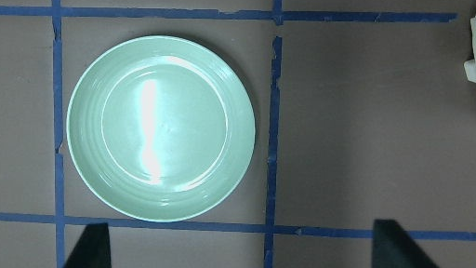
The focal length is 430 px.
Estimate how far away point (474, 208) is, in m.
0.478
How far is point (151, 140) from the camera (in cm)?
48.4
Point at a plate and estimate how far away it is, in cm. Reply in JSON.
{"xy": [159, 126], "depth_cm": 48.2}
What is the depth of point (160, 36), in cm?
45.8
